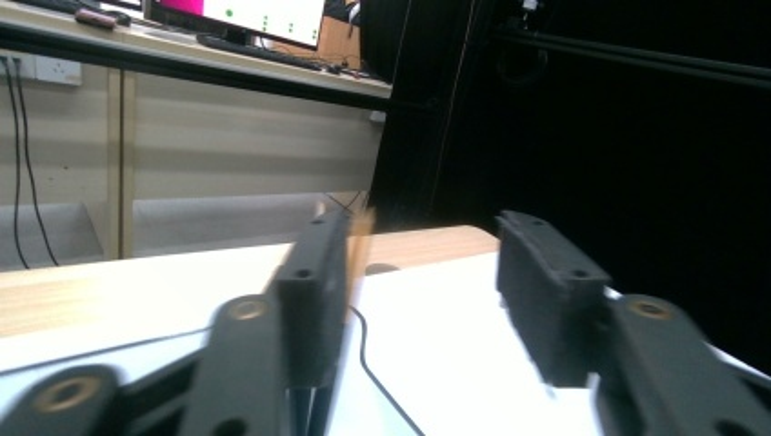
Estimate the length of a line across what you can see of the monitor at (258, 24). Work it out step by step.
Real size: about 58.0 cm
Opposite edges: (171, 24), (320, 24)
Apparent size = 320 - 171 = 149 px
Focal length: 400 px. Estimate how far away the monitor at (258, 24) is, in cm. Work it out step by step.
Distance from the camera = focal length * real size / apparent size = 400 * 58.0 / 149 = 155.7 cm
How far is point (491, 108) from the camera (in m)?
1.43
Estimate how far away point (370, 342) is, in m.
0.28
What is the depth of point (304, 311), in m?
0.07
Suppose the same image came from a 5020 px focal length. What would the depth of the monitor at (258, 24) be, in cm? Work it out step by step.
Distance from the camera = focal length * real size / apparent size = 5020 * 58.0 / 149 = 1954.1 cm
